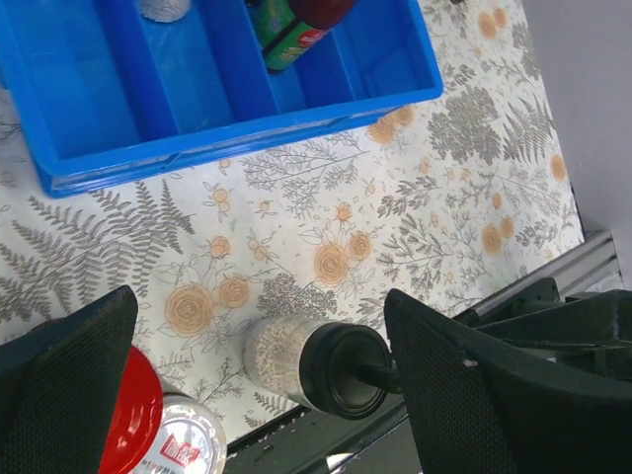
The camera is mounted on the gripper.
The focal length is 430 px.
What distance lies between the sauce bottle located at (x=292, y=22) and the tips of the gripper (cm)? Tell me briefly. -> About 24.8 cm.
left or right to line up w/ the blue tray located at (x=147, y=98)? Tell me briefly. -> Easy: left.
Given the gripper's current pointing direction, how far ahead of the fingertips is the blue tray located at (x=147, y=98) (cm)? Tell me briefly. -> Around 19.5 cm to go.
